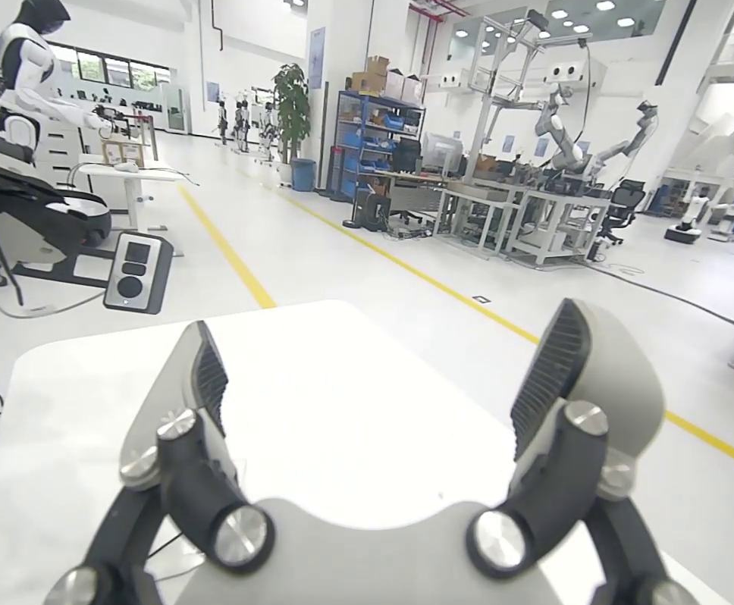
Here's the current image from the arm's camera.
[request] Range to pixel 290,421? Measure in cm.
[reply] 48.4 cm
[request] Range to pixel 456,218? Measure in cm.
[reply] 446.8 cm
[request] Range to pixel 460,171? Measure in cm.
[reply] 453.8 cm
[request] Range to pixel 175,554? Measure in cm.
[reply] 32.0 cm
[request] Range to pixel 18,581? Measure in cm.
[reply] 28.6 cm
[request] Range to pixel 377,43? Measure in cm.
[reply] 494.6 cm
